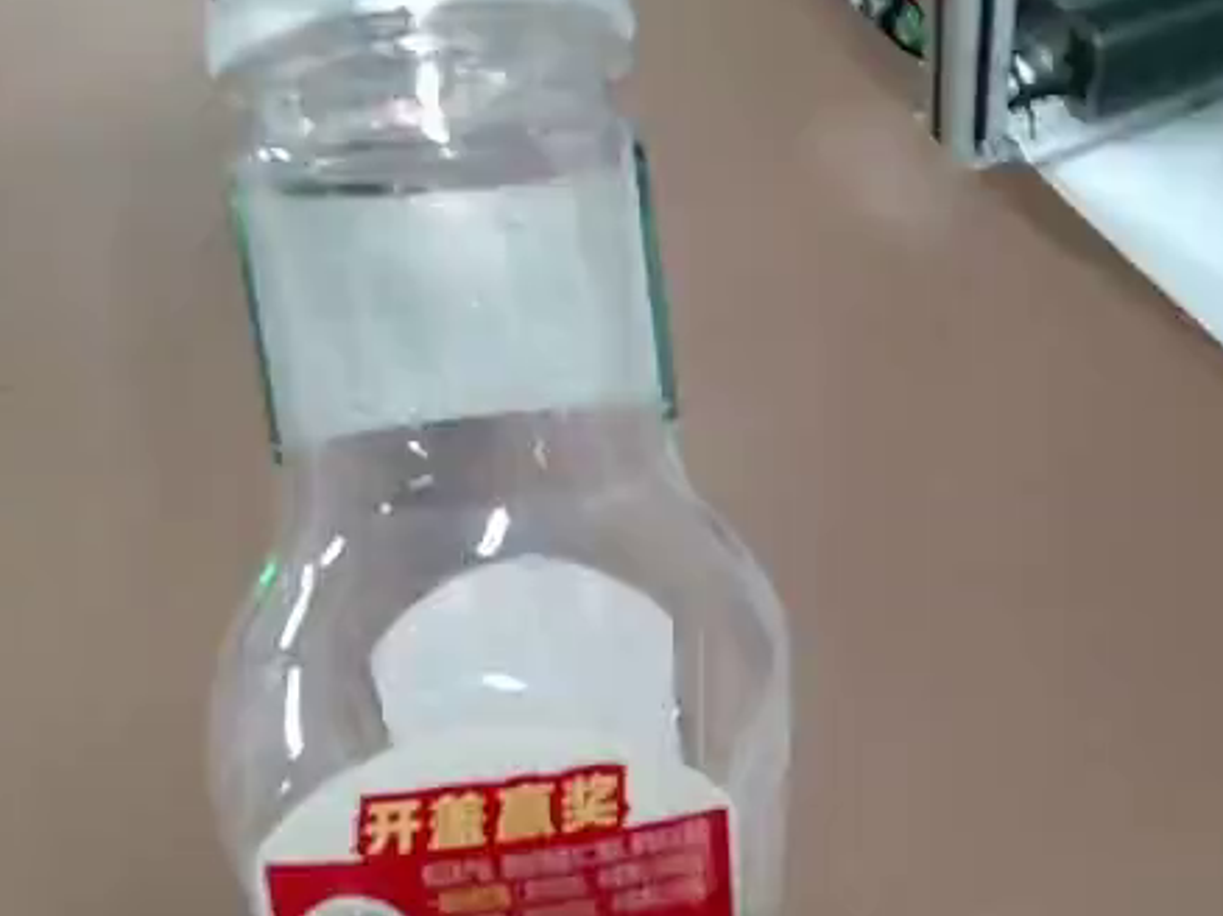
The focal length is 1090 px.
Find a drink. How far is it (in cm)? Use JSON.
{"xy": [484, 646], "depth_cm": 9.5}
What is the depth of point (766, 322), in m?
0.638
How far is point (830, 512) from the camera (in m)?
0.548
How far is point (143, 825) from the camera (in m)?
0.519
